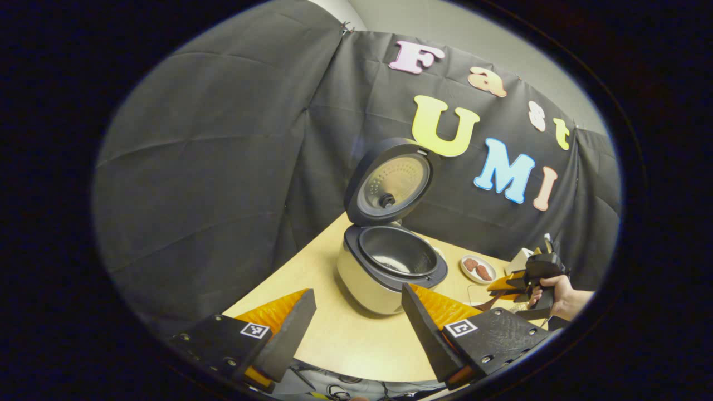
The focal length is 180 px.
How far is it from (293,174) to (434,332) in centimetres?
102.7

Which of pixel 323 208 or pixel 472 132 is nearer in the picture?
pixel 472 132

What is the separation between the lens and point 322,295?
41.0 cm

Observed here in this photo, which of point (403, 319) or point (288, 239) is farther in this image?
point (288, 239)

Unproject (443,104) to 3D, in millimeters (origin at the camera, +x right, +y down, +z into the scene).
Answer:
(448, -618, 723)

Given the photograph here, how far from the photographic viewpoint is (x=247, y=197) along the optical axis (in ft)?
2.29

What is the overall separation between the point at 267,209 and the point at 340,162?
477 millimetres

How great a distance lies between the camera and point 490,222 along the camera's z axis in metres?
0.83

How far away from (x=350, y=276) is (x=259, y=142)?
2.309 ft

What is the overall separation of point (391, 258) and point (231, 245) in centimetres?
71.7

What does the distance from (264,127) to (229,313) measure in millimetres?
785

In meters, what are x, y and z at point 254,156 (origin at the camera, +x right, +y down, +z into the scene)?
(-0.455, -0.250, 0.655)

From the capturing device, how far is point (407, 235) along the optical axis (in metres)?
0.53

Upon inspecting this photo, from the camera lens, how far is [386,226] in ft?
1.72

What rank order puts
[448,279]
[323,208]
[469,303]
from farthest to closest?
1. [323,208]
2. [448,279]
3. [469,303]

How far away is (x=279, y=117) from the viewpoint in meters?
0.68

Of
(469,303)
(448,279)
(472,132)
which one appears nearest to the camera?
(469,303)

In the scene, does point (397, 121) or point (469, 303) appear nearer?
point (469, 303)

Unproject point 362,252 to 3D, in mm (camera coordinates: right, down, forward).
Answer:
(8, 115, 387)

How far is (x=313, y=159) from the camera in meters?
0.92

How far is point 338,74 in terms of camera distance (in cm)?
73.1

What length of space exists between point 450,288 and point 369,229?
0.41 metres

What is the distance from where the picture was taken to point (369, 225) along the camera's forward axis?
505 mm
